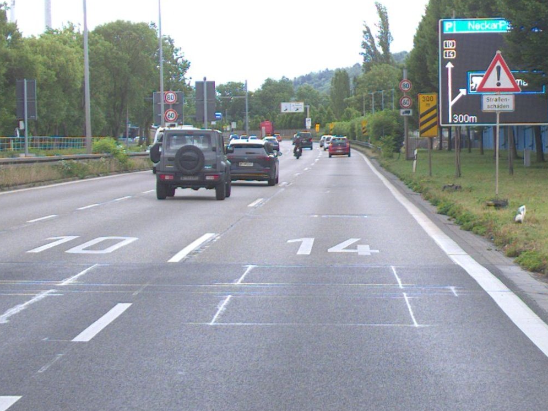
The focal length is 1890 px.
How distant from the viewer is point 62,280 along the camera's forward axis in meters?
19.1

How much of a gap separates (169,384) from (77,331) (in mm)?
3099

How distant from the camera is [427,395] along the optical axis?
11.0 meters

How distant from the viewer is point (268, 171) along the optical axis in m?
57.7

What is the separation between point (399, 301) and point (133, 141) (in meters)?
63.0

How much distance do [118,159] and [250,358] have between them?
5839 centimetres

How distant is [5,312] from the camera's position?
625 inches

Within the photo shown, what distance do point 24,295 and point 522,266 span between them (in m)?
6.77

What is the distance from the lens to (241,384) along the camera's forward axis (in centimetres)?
1153

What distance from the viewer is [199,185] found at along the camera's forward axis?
145 ft

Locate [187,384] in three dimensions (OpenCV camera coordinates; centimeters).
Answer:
(-52, 108, 1148)

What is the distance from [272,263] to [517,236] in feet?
19.2

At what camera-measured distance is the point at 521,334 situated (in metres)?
14.5

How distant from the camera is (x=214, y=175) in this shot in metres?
44.0

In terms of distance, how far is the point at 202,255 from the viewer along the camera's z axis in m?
23.2

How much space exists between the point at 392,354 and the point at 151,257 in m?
10.3

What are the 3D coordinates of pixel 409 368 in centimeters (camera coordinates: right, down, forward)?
(88, 105, 1218)

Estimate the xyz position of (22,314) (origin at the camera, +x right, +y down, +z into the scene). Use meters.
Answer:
(-2.08, 0.89, 15.80)
